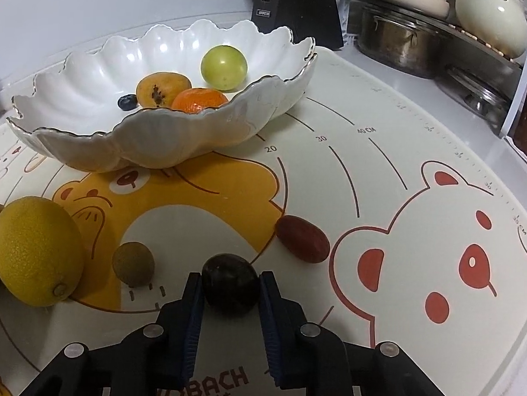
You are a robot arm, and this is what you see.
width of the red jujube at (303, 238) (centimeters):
1.9
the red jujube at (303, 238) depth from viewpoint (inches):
5.2
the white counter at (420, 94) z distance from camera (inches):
12.3
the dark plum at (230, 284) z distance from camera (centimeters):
10.9
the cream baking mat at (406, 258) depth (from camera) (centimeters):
13.5
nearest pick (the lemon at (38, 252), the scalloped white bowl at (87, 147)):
lemon
